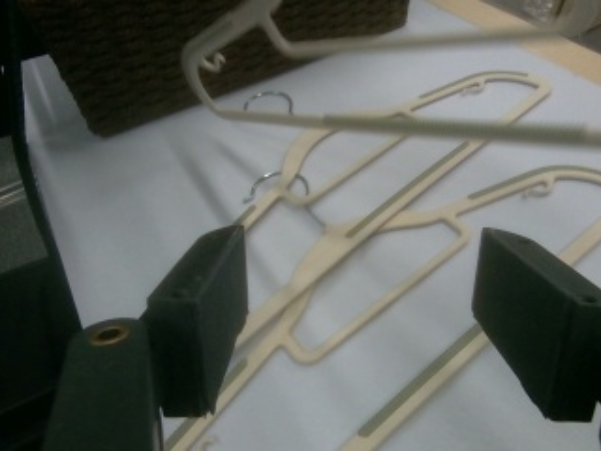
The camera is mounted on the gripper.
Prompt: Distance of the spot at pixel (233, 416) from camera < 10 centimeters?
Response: no

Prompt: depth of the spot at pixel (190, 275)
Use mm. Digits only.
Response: 78

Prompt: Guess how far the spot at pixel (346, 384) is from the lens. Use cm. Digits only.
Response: 23.6

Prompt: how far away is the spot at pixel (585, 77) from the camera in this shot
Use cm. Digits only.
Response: 43.4

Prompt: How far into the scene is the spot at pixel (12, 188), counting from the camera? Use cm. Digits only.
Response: 136.1

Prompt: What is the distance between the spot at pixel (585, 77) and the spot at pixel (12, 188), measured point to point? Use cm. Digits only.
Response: 155.1

